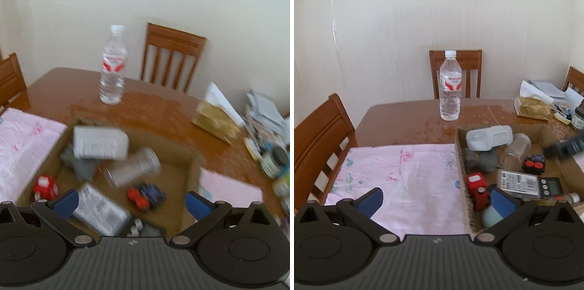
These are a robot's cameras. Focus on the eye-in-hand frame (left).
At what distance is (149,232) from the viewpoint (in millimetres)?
235

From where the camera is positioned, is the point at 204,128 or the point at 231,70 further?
the point at 231,70

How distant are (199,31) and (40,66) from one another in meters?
1.423

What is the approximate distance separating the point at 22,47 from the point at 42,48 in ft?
0.969

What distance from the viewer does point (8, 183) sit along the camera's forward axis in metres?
0.250

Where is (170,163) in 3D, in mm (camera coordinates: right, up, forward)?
(53, -38, 341)

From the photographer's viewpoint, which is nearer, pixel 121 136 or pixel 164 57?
pixel 121 136

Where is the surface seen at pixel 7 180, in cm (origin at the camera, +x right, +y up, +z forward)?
(-28.5, -7.1, 25.3)

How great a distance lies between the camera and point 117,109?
1.468 ft

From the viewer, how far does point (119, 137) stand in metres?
0.257

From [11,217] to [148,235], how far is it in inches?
8.51

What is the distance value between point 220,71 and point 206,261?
4.097ft

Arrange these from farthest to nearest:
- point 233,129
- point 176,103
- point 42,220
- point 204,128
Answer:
point 176,103
point 204,128
point 233,129
point 42,220

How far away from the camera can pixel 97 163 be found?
0.269 metres

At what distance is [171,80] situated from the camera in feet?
3.696

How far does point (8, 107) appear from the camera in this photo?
0.390 m

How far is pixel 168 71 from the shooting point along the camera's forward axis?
1.065 m

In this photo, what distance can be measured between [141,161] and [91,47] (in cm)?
118.8

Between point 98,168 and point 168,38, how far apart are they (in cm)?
98.9

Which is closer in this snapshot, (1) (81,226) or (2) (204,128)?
(1) (81,226)

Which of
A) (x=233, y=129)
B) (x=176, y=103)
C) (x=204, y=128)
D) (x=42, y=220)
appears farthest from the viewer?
(x=176, y=103)

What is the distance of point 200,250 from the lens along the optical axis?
0.048 metres

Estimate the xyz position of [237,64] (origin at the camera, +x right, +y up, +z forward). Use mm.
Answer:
(661, 572, 936)
